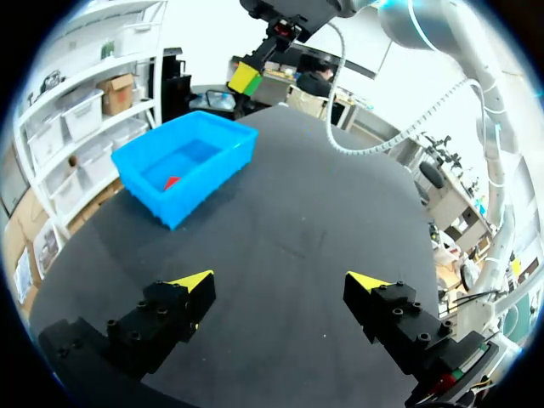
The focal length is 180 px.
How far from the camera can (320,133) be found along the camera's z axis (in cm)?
60.3

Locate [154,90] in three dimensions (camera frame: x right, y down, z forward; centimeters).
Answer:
(-92.0, -86.2, 85.8)

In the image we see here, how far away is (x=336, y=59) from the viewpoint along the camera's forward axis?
209.2 cm

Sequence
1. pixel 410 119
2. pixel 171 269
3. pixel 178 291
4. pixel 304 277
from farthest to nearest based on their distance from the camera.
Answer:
1. pixel 410 119
2. pixel 304 277
3. pixel 171 269
4. pixel 178 291

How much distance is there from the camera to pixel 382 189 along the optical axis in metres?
0.457

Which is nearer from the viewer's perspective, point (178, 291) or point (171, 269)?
point (178, 291)

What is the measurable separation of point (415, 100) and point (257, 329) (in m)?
3.172

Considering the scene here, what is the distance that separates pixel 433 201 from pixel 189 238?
2.615 metres

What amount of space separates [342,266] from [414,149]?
280.3 cm

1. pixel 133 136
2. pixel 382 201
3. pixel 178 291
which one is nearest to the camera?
pixel 178 291

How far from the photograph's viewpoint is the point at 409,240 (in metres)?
0.344

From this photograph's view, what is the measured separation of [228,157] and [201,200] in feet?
0.261

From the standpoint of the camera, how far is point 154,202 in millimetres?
182

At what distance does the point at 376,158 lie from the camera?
0.622m

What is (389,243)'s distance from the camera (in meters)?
0.320

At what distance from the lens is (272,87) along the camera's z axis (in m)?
2.560

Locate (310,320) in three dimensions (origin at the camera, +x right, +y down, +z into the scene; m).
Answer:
(0.038, 0.139, 0.188)

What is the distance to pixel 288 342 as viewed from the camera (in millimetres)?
163

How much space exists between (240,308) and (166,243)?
128 mm

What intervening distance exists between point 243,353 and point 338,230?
0.800 feet

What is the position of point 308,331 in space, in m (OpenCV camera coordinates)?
(0.035, 0.148, 0.178)

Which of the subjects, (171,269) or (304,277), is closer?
(171,269)

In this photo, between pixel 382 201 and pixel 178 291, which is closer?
pixel 178 291
